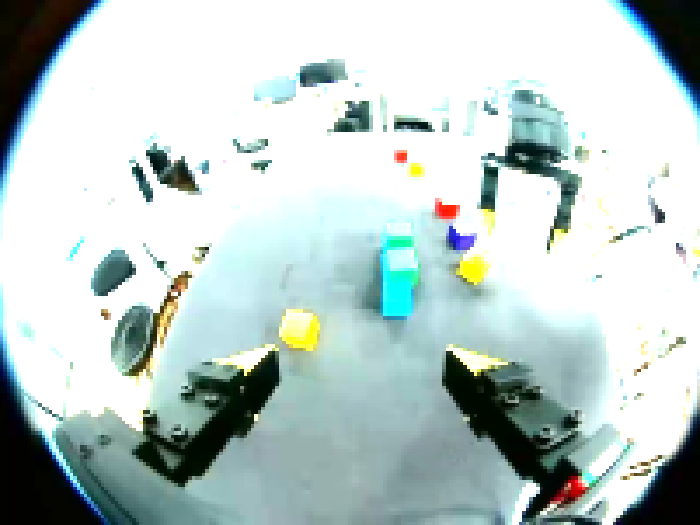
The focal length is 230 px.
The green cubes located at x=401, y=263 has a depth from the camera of 24.0 centimeters.
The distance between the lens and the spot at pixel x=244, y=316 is 27.8 centimeters.
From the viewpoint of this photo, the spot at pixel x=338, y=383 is 21.9 centimeters away.
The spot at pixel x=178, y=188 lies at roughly 121.8 centimeters from the camera.
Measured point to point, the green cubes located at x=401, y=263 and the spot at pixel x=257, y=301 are 19.8 centimeters apart.
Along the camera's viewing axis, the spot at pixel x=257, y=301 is 29.2 centimeters out.
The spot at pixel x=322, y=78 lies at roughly 210.5 centimeters from the camera.
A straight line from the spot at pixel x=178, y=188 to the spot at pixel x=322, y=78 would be 214.7 centimeters long.
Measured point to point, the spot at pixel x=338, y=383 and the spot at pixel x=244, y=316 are 15.5 centimeters apart.
